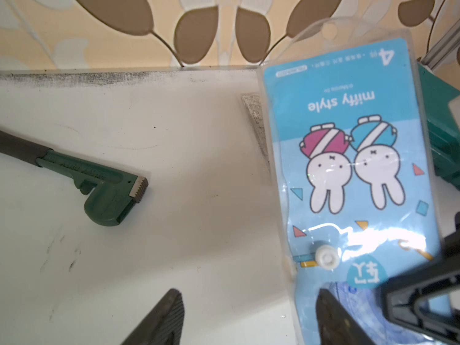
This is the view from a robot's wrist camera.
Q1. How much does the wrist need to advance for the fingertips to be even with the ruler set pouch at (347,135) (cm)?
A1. 5.0cm or so.

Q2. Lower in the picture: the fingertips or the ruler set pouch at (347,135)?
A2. In the picture, the fingertips appear lower than the ruler set pouch at (347,135).

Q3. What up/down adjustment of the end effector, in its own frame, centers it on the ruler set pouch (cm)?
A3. Should be 5.9cm up.

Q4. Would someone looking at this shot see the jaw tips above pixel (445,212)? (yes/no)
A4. No.

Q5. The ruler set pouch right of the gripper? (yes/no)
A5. Yes

